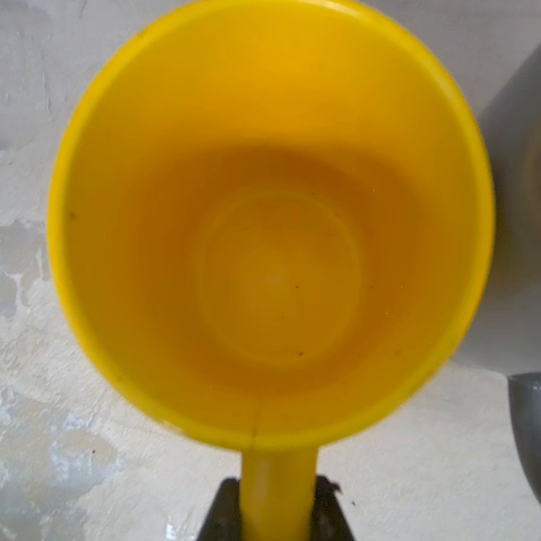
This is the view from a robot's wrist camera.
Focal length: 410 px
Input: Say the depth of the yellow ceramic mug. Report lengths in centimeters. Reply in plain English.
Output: About 10.1 centimeters.
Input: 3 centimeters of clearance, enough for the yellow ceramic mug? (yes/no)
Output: No.
